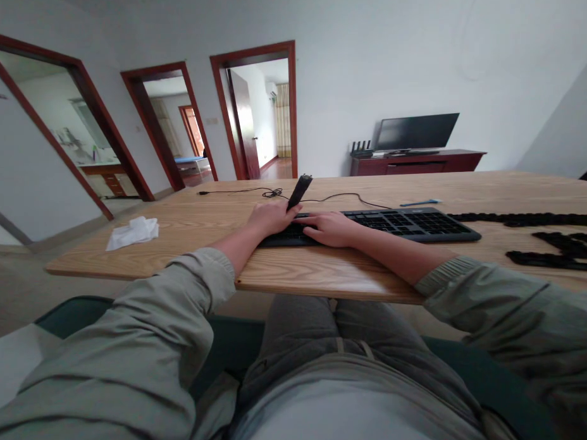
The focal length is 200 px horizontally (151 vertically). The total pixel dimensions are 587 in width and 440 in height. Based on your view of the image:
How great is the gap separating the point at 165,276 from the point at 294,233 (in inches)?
10.33

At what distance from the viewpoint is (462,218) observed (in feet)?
1.606

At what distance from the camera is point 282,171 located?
20.436 ft

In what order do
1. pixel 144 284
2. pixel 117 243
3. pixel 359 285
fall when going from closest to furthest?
1. pixel 144 284
2. pixel 359 285
3. pixel 117 243

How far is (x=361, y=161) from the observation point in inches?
91.78

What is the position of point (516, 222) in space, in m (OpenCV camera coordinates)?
(0.439, 0.007, 0.462)

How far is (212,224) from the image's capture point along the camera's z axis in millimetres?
483

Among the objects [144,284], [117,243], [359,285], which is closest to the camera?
[144,284]

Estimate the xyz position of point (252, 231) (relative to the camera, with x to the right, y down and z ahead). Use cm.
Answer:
(-7.6, 2.6, 34.7)

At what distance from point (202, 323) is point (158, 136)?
3413 millimetres

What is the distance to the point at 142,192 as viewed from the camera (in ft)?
8.239

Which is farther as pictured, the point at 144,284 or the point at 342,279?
the point at 342,279

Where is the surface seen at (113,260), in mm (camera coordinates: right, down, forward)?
(-365, 110, 347)

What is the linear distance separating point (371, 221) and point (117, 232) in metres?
0.618

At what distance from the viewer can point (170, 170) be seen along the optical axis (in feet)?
9.275

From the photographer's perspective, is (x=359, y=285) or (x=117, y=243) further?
(x=117, y=243)

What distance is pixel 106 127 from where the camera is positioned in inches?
75.74

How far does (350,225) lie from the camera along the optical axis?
357 mm

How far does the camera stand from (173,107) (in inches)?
178.05

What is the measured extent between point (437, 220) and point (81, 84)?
3.185 metres

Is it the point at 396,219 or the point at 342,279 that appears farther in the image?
the point at 396,219

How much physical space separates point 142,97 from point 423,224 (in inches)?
132.29

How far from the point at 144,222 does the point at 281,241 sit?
15.35 inches
